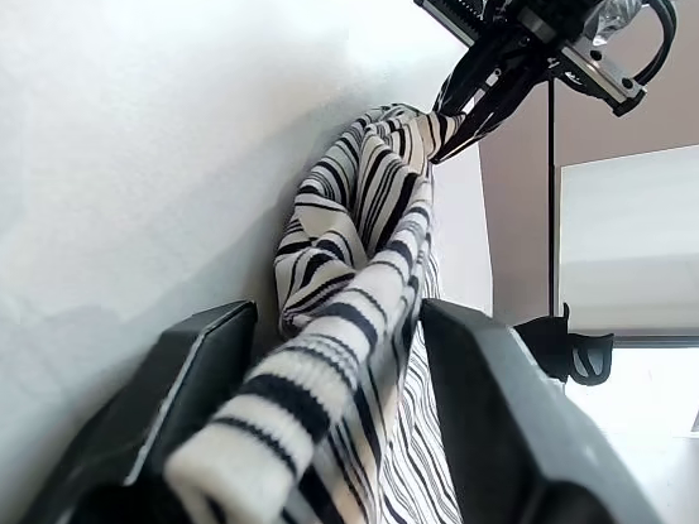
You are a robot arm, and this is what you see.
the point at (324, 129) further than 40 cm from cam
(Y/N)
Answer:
N
